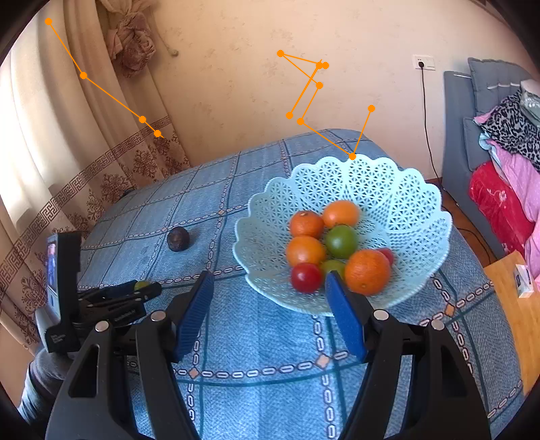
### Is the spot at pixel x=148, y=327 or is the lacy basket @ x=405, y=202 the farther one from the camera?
The lacy basket @ x=405, y=202

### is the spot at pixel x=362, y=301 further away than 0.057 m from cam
Yes

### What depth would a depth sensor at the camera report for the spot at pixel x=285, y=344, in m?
0.164 m

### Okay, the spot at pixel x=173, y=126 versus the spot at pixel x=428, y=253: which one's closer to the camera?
The spot at pixel x=428, y=253

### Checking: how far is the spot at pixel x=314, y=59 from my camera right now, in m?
0.806 m

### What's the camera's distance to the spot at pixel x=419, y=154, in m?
1.066 m

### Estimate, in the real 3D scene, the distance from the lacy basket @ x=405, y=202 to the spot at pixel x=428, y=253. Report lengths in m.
0.083 m

